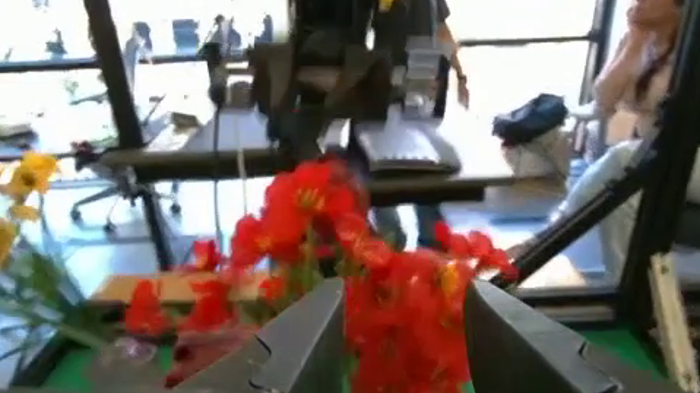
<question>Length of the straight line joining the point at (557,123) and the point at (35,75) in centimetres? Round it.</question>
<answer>325 centimetres</answer>
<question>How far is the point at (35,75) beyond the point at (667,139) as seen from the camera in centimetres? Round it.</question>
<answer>256 centimetres</answer>
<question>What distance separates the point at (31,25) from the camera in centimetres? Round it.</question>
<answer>293 centimetres</answer>
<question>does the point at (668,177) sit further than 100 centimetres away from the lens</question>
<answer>no</answer>
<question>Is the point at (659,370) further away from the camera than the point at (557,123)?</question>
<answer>no</answer>
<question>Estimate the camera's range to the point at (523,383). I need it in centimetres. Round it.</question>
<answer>7 centimetres</answer>
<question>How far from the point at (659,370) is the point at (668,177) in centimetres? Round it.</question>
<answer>22 centimetres</answer>
